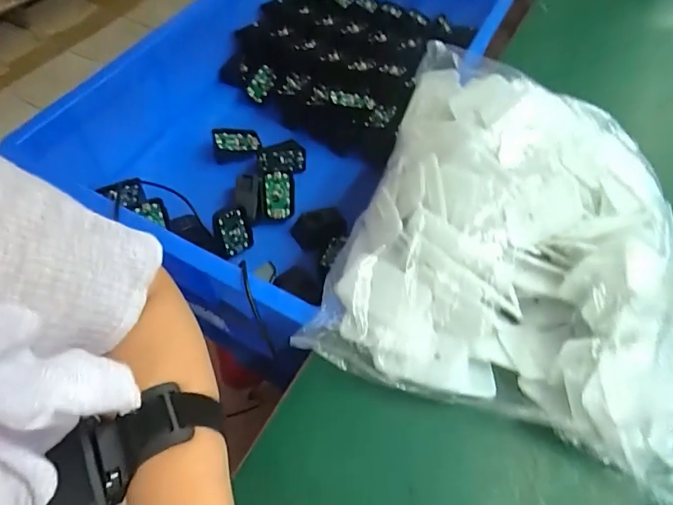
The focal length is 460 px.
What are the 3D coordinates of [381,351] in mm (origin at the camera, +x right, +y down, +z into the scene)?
(33, 74, 357)

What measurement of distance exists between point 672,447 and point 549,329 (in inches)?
4.13

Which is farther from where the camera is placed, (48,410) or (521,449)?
(521,449)

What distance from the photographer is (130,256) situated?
266 mm

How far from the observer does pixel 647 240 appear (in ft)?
1.163

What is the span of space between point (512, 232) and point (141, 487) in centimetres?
31.3

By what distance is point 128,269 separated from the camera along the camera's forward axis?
0.868 feet

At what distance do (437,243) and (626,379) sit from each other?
148 millimetres

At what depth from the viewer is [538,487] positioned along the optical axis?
0.339 metres

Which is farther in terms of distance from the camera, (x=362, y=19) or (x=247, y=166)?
(x=362, y=19)

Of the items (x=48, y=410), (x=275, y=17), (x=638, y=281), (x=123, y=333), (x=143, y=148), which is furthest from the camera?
(x=275, y=17)

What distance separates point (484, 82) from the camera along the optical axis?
1.482 feet

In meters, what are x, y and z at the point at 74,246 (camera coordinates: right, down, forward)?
(-0.135, -0.003, 0.227)

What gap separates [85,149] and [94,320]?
0.388 meters

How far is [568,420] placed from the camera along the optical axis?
0.344 m

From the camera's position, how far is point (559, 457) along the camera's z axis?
0.346 meters

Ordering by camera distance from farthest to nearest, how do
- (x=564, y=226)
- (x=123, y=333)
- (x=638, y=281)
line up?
(x=564, y=226)
(x=638, y=281)
(x=123, y=333)

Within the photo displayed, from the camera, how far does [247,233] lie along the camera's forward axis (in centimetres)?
55.9

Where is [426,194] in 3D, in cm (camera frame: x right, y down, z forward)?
(7.4, -5.0, 38.3)

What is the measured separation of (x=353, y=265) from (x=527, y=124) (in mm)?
201

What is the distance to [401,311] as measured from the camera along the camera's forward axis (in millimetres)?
361

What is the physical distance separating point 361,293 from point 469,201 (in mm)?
114

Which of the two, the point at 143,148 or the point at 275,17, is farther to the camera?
the point at 275,17
